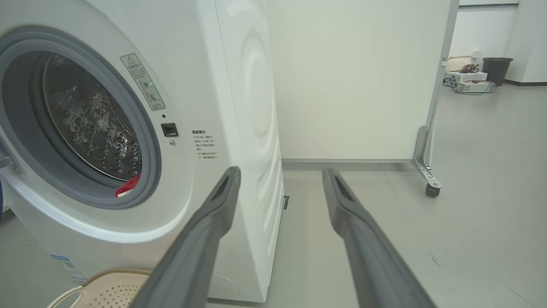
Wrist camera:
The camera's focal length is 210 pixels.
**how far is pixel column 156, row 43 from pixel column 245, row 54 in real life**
17.2 centimeters

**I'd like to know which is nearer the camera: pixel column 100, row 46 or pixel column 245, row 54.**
Pixel column 100, row 46

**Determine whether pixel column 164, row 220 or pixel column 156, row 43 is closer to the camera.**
Pixel column 156, row 43

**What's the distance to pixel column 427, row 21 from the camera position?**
71.0 centimeters

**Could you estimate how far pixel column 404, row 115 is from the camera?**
87.4 centimeters

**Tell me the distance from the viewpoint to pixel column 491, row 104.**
190.2 centimeters

